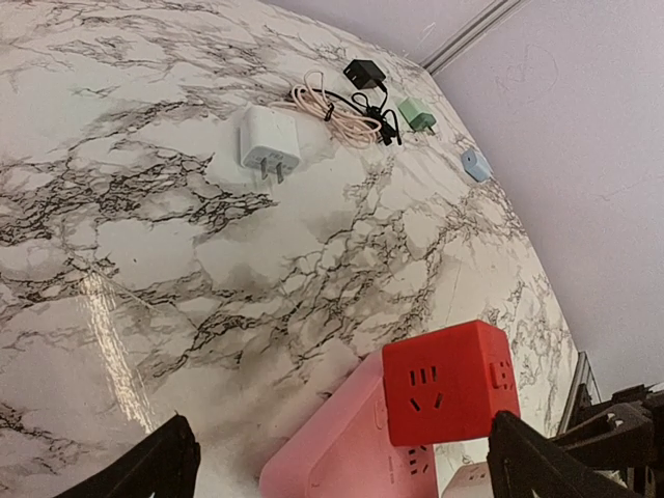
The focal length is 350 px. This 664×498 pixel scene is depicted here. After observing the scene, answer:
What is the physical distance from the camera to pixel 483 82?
2.157 feet

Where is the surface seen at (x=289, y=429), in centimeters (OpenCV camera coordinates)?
(-2.7, 9.7, 17.9)

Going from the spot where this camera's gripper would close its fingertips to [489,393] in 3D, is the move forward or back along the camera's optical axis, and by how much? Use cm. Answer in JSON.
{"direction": "forward", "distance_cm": 5.2}

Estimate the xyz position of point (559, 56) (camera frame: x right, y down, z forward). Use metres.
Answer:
(0.448, -0.404, 0.535)

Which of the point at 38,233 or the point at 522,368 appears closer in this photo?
the point at 38,233

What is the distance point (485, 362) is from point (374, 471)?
0.251 ft

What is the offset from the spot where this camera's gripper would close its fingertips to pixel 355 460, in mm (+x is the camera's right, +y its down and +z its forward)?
(7, 42, 52)

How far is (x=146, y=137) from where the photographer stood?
7.78 inches

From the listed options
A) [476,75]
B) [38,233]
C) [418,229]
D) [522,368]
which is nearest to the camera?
[38,233]

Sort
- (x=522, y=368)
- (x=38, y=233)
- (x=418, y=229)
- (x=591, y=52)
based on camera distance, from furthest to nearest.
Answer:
(x=591, y=52)
(x=522, y=368)
(x=418, y=229)
(x=38, y=233)

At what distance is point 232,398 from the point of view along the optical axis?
16.7 centimetres

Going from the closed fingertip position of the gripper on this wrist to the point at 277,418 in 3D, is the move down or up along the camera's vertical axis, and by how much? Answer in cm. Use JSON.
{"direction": "down", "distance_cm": 3.6}

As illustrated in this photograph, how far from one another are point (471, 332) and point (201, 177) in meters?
0.185

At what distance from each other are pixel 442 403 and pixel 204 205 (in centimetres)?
17.7

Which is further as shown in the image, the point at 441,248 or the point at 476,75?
the point at 476,75

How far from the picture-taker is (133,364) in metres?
0.143

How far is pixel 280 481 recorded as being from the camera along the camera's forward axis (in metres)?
0.127

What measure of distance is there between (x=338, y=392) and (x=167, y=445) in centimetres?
11.6

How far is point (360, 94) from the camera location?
1.301 feet

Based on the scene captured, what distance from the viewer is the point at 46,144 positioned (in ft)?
0.488

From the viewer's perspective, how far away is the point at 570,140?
0.565 m

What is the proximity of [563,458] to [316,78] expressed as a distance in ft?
1.321

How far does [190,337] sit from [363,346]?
0.121 m

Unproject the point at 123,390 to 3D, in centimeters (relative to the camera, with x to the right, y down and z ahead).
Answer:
(-10.0, 6.3, 13.4)

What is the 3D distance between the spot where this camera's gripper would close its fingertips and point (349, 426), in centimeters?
6.4

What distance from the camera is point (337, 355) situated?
0.730 ft

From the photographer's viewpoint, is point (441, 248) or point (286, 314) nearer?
point (286, 314)
